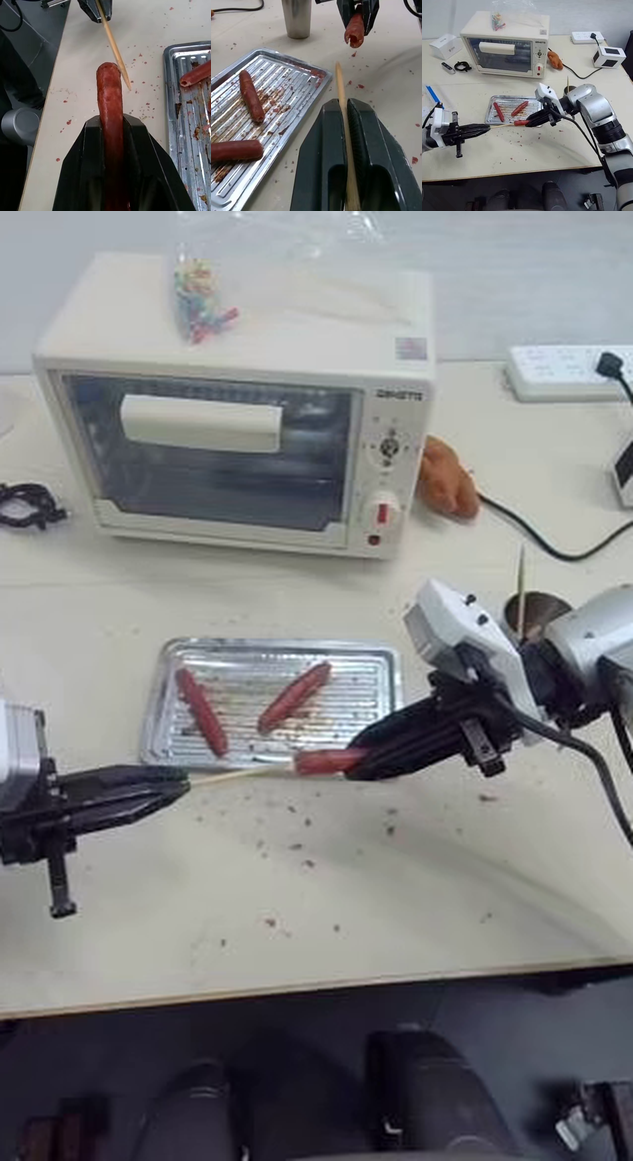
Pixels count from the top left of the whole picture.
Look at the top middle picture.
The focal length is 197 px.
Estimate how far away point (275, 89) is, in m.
0.27
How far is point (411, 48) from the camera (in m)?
0.39
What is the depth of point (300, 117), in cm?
22.7
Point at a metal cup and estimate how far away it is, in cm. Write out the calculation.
Position in the image: (296, 12)
Opposite edges: (283, 12), (310, 12)
Span in the image = 310 - 283 = 27 px
True span ≈ 5.3 cm
Distance from the camera = focal length × true span / span in the image = 197 × 5.3 / 27 = 38.7 cm
